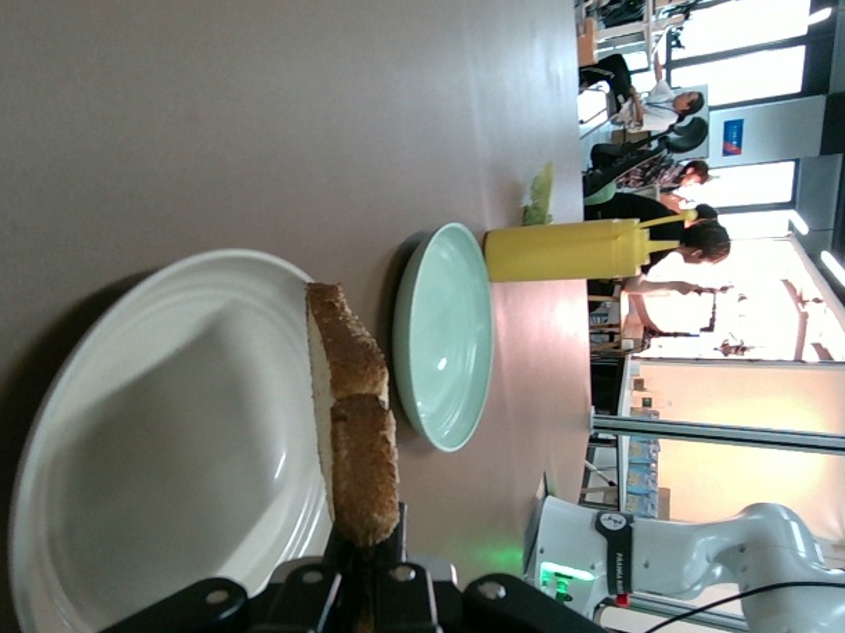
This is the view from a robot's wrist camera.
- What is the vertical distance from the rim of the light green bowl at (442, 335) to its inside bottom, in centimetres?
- about 2.2 cm
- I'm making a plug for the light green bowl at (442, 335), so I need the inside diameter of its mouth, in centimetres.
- about 19.1 cm
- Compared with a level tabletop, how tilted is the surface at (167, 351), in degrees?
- about 3 deg
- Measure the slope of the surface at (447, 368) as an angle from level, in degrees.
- about 4 deg
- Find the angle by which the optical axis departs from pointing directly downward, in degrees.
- about 66 deg
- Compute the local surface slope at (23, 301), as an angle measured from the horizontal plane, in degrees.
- about 0 deg
